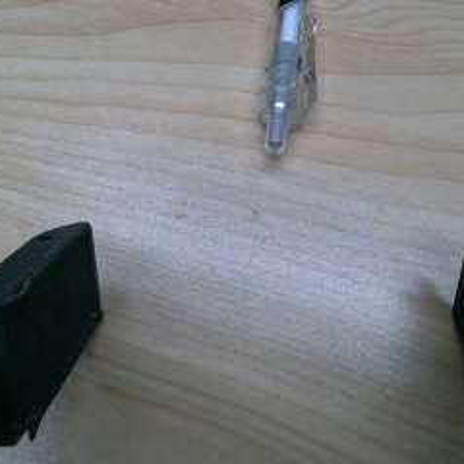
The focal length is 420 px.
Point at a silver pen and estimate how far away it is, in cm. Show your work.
Location: (290, 70)
Endpoints: (264, 76), (316, 80)
Size in the image = √((316 − 264)² + (80 − 76)²) = 52 px
Physical size ≈ 1.6 cm
Depth = focal length × physical size ÷ size in the image = 420 × 1.6 ÷ 52 = 12.9 cm
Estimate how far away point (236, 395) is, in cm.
9.1
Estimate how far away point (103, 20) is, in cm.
14.6
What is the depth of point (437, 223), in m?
0.110
